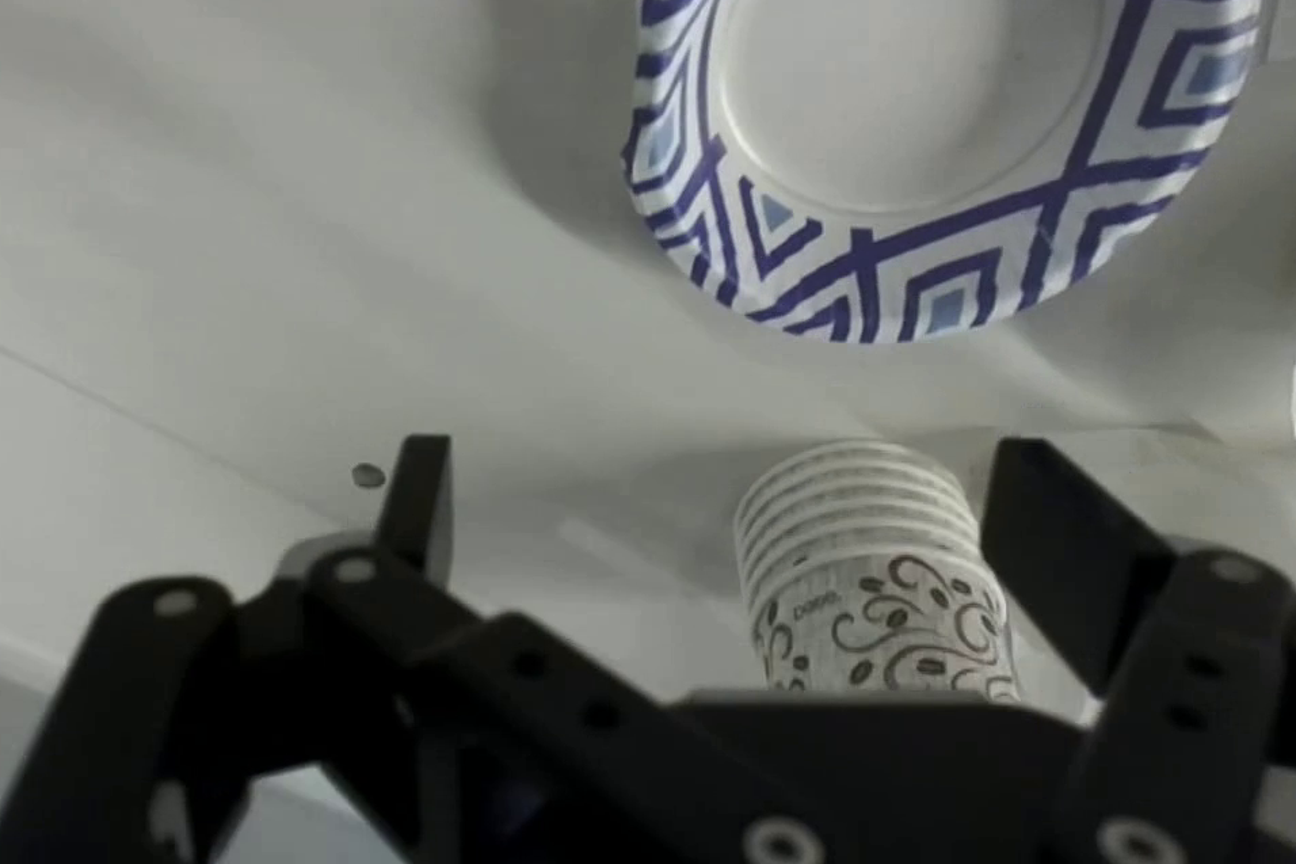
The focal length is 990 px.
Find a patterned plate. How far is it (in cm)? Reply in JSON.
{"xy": [910, 262], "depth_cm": 31.0}
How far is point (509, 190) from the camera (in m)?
0.319
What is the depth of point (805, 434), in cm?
37.8
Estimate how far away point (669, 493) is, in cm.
40.2
